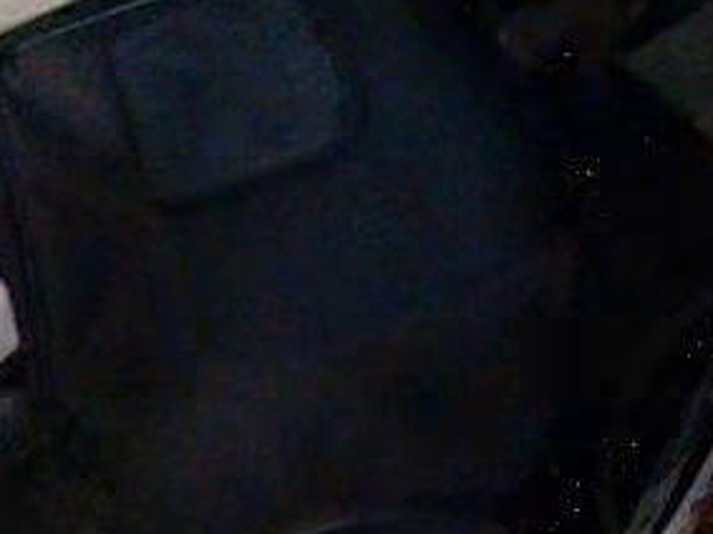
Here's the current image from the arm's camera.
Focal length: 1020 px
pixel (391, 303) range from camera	547mm.
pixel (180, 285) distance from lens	578mm.
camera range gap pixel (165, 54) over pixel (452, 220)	102mm.
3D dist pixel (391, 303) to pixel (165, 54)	244mm.
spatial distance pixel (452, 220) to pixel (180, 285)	157mm.
